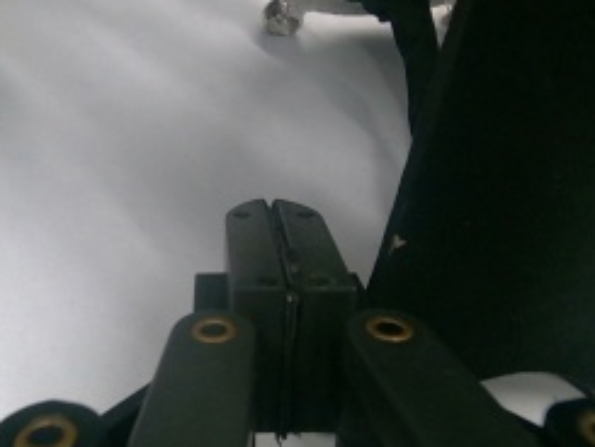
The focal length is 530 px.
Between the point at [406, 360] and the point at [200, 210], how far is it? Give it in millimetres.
75 millimetres.
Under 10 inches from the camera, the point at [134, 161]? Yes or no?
Yes.
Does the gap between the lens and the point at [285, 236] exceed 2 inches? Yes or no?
Yes.
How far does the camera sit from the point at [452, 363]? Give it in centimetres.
6.5 centimetres.
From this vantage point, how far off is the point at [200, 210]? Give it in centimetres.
12.8 centimetres.
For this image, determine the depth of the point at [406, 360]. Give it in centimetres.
6.5 centimetres.
